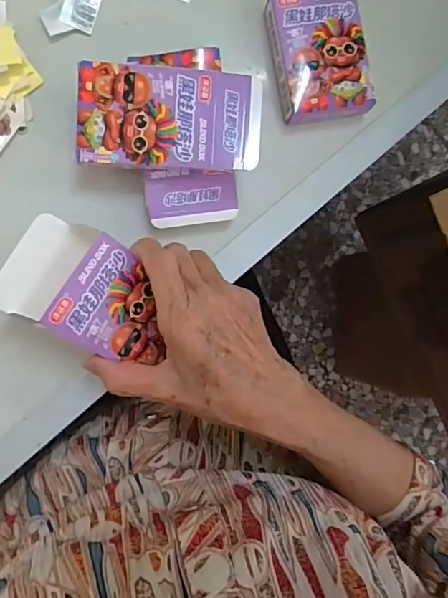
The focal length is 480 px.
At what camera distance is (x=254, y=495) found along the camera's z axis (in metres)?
0.312

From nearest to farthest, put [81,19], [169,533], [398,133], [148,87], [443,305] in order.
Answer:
[169,533]
[148,87]
[81,19]
[398,133]
[443,305]

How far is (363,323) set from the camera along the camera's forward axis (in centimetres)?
91.2

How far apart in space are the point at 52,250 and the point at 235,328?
120 mm

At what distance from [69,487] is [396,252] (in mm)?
546

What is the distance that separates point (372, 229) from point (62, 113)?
520 millimetres

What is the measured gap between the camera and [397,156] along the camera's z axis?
3.528ft

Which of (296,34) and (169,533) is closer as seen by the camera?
(169,533)

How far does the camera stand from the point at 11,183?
34.1 cm

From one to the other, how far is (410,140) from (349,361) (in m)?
0.517

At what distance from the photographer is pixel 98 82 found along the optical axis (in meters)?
0.312

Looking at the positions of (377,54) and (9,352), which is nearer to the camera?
(9,352)

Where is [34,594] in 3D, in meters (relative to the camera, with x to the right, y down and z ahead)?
(-0.101, 0.158, 0.256)

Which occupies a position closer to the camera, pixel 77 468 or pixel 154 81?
pixel 154 81

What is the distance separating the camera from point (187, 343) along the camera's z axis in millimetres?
274

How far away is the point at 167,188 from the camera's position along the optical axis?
342mm

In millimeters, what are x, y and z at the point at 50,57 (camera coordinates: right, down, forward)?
(-126, -175, 347)

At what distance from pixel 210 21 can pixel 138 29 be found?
0.056 meters

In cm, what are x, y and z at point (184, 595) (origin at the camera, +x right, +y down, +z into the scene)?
(-2.1, 15.6, 25.2)

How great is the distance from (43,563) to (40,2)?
1.226 feet

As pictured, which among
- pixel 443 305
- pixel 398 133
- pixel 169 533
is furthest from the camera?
pixel 443 305

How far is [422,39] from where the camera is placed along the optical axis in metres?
0.403

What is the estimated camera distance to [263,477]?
1.095 ft
